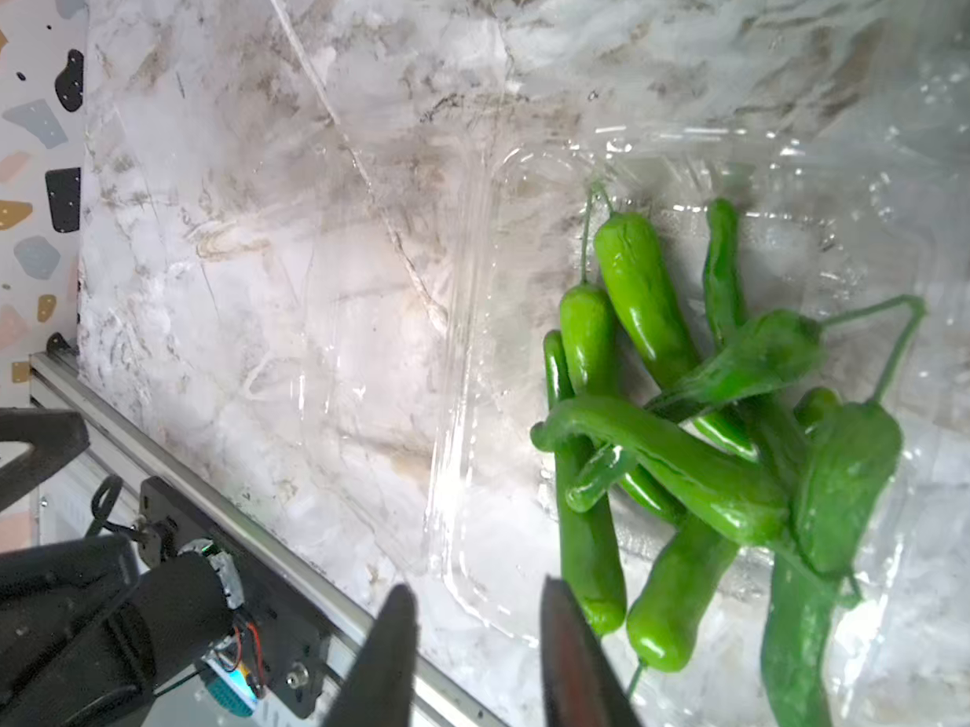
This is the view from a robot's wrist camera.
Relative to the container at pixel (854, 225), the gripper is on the left.
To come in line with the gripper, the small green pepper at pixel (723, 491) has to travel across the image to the left.
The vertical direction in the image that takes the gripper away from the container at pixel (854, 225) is down.
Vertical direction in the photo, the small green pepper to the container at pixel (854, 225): up.
